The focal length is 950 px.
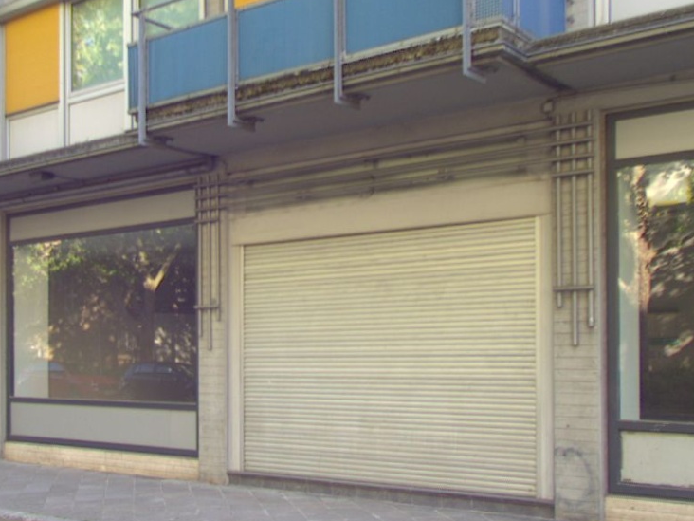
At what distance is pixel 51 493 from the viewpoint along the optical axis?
31.7ft

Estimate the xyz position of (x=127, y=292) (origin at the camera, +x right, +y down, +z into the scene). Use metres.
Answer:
(-4.74, 0.66, 20.08)

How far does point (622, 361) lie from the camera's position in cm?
828

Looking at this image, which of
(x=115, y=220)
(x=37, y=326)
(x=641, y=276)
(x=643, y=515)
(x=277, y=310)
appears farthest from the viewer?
(x=37, y=326)

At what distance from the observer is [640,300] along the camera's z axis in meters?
8.82

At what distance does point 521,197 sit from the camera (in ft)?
28.8

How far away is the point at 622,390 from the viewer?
8384 mm

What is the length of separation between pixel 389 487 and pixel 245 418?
185 cm

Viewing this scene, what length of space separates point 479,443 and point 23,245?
6867mm

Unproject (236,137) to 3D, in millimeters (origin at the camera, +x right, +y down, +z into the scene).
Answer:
(-1114, -1202, 9548)

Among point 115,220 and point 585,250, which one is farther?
point 115,220

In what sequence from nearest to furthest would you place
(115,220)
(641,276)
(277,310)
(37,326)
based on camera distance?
(641,276) → (277,310) → (115,220) → (37,326)

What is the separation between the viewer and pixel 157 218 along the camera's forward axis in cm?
1110

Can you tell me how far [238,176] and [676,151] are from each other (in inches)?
174

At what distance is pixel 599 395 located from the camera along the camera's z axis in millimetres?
8179

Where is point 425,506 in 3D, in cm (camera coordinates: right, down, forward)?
(72, 224, 898)

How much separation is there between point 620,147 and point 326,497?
4.15 m

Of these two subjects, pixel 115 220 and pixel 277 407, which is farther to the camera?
pixel 115 220

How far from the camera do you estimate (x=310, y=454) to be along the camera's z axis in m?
9.74

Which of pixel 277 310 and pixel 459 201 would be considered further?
pixel 277 310

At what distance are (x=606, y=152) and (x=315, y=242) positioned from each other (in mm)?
2934

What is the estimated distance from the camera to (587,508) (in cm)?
822

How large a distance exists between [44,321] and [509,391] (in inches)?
282
